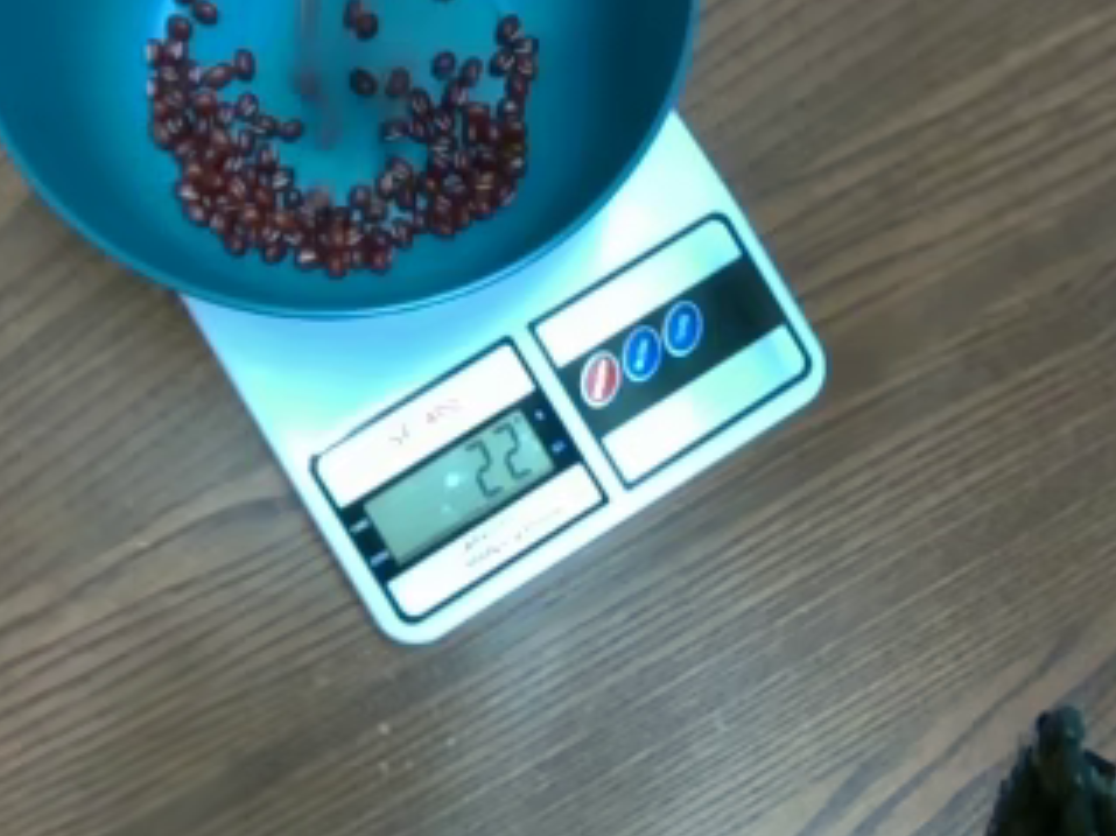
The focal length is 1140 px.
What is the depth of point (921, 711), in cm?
33.7
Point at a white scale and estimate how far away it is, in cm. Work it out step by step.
Pixel: (481, 421)
Endpoints: (295, 481), (744, 216)
Size in the image = √((744 - 295)² + (481 - 216)²) = 521 px
Real size ≈ 15.1 cm
Distance = focal length · real size / size in the image = 1140 · 15.1 / 521 = 33.0 cm
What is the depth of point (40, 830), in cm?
31.9
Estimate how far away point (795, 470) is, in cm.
34.6
